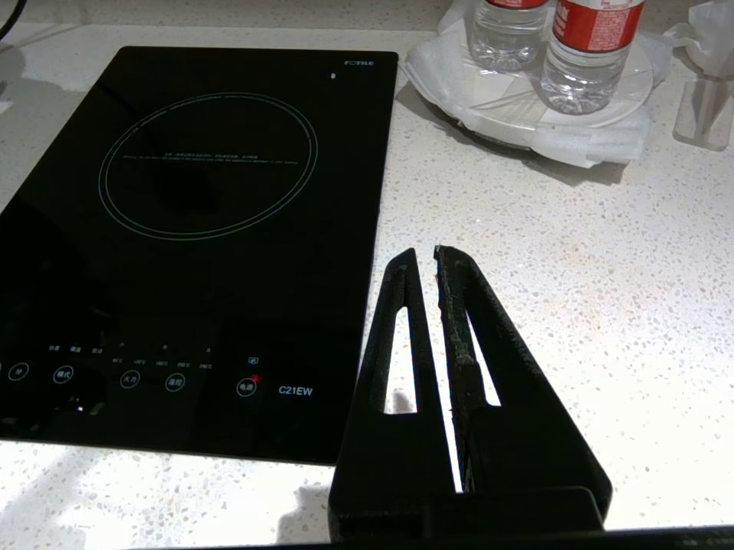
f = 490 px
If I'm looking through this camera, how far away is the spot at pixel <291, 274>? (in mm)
363 millimetres
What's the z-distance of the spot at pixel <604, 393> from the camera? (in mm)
302 millimetres
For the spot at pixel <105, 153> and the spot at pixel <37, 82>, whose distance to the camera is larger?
The spot at pixel <37, 82>
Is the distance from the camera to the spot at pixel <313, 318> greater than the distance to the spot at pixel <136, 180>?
No
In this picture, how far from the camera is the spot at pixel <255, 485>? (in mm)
285 millimetres
